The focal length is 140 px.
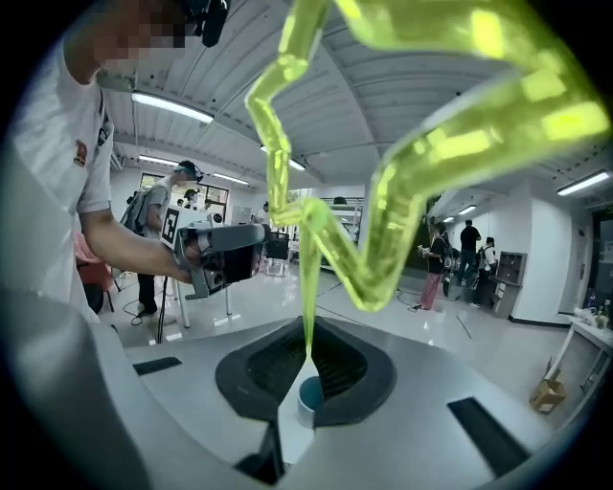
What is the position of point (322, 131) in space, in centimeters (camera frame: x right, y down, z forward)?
(26.1, -215.1, 229.5)

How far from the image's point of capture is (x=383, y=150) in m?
2.477

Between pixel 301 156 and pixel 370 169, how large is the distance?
1.860 metres

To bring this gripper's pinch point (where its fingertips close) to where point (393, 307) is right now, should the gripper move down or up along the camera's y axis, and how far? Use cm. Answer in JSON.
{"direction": "down", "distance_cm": 106.1}

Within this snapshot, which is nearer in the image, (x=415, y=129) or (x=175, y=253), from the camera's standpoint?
(x=175, y=253)

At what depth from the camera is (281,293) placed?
249.2cm

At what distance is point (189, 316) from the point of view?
1388 mm

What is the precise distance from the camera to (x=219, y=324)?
1.415 metres

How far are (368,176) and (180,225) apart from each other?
182.07 inches

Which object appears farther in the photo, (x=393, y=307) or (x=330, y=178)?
(x=330, y=178)

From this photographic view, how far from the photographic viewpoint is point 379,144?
214.0 centimetres

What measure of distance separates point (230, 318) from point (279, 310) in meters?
0.675

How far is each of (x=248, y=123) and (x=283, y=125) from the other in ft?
2.208

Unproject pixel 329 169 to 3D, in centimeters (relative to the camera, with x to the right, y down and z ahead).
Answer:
(63.0, -222.4, 391.0)

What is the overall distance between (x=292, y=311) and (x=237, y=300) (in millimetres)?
864

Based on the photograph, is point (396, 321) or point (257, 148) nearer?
point (396, 321)

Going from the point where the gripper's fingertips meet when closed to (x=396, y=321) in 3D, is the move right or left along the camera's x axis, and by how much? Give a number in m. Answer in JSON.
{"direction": "right", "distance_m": 1.346}

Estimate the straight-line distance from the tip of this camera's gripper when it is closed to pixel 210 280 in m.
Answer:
0.201

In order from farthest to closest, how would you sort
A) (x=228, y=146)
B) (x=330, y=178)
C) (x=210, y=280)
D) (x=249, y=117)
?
(x=330, y=178)
(x=228, y=146)
(x=249, y=117)
(x=210, y=280)

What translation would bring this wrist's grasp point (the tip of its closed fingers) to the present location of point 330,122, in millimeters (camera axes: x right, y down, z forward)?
(393, -2166, 1919)

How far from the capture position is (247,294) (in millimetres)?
2249

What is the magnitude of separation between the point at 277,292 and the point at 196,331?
1.453 meters

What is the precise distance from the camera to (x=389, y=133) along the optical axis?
1.959m

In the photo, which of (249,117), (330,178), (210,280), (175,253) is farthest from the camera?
(330,178)

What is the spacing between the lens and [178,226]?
18.1 cm

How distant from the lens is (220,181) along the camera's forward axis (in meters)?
5.281

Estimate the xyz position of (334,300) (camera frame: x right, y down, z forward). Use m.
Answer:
(0.471, 0.968, 2.473)
